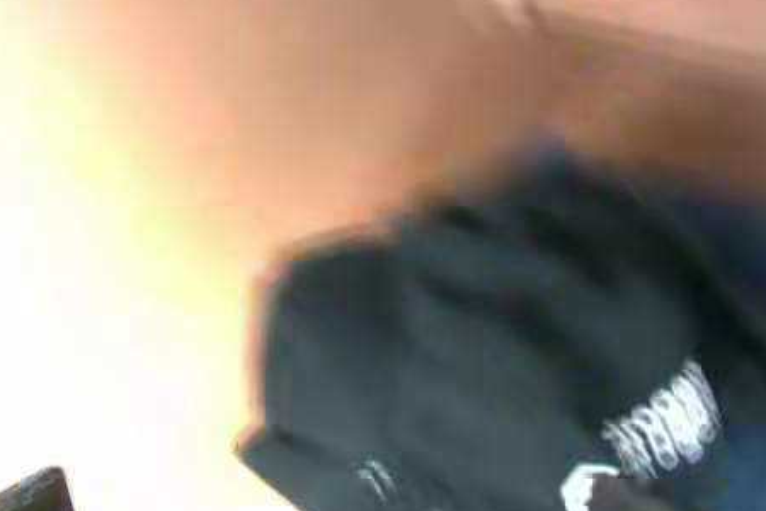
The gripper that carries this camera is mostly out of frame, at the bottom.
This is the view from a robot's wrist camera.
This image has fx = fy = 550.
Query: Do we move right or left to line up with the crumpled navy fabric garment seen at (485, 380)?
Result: right
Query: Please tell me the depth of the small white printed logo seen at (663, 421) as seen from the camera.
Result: 206 mm
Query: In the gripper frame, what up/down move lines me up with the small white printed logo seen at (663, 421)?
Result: 58 mm down
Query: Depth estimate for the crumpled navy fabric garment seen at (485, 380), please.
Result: 231 mm
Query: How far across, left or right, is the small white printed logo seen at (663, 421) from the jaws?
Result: 120 mm right
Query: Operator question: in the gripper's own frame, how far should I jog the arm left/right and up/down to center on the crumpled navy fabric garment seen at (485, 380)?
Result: 59 mm right and 58 mm down
